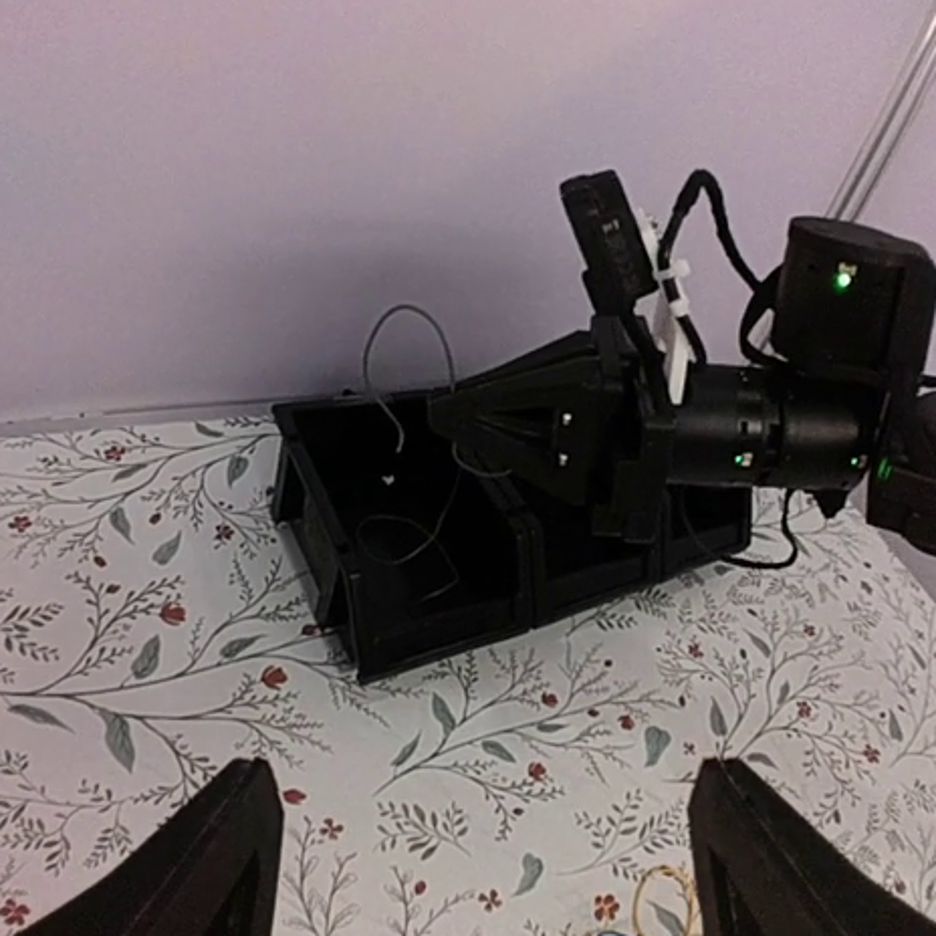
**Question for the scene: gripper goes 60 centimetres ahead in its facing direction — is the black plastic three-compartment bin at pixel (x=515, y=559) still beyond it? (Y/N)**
N

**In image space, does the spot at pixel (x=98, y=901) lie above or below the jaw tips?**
below

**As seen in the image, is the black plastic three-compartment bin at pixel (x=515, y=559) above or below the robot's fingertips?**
above

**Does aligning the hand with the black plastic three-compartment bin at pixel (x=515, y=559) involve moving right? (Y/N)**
Y

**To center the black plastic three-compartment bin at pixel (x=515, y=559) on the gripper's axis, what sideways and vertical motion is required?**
1.8 centimetres right, 15.4 centimetres down

